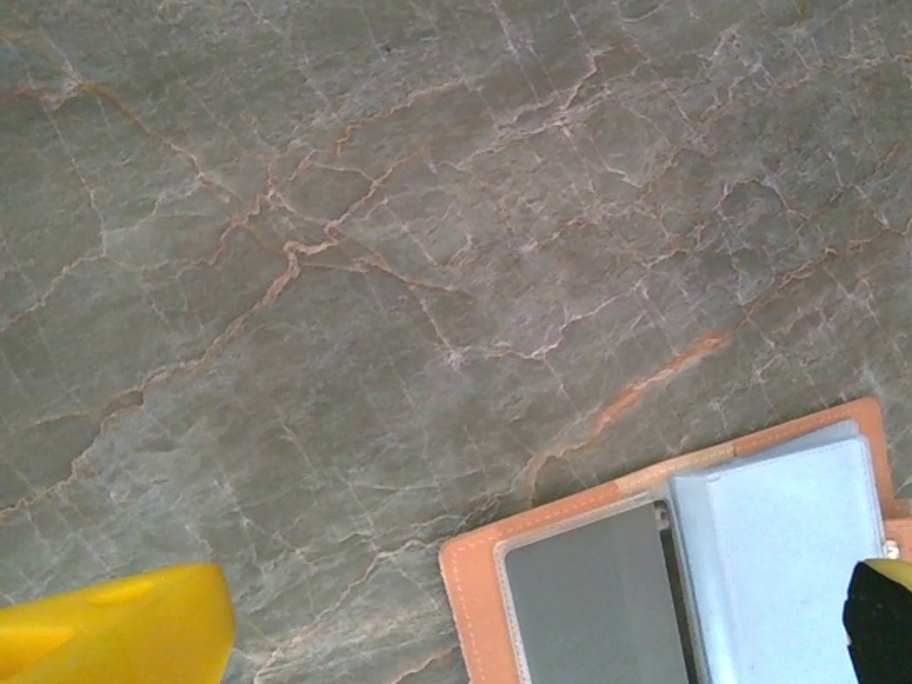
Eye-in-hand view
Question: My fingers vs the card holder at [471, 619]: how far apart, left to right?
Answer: 18 mm to the left

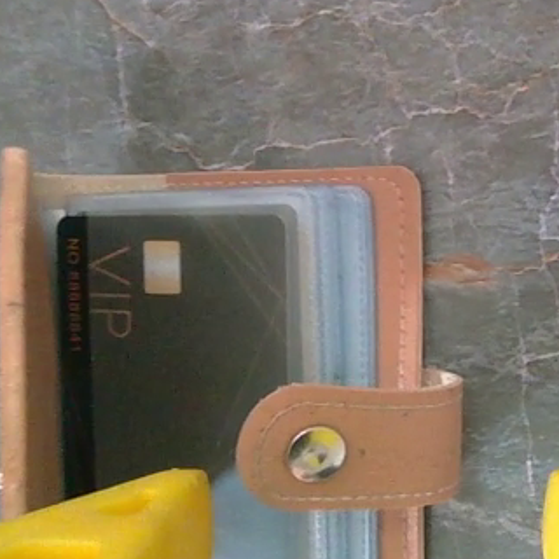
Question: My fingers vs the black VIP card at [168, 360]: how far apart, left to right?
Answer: 44 mm to the left

